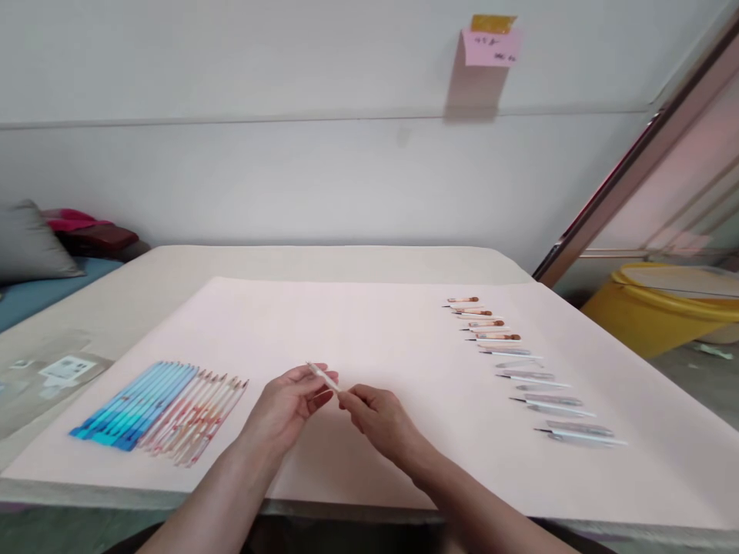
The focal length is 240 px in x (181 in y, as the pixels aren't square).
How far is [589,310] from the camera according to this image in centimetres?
116.1

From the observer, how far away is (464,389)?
1.406 ft

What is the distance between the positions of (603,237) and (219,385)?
194.9cm

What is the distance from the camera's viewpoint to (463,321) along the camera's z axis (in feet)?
1.892

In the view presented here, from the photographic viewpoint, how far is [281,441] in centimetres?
25.0

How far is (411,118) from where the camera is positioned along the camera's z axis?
659mm

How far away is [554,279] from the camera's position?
1.160 m

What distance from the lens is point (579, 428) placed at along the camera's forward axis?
0.396 meters

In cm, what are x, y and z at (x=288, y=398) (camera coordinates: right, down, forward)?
(-9.7, 19.4, 27.8)

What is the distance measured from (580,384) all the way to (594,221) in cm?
79.6

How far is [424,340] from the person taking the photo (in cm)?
51.4

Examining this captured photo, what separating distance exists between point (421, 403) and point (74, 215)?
1198 mm

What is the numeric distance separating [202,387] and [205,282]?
39.8cm

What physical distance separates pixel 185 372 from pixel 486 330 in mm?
598

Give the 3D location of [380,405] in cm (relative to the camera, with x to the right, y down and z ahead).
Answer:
(1.1, 20.6, 29.7)

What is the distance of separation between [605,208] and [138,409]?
4.484 ft

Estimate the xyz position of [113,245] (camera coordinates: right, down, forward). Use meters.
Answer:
(-0.865, -0.143, 0.705)

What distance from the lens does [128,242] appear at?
0.749m
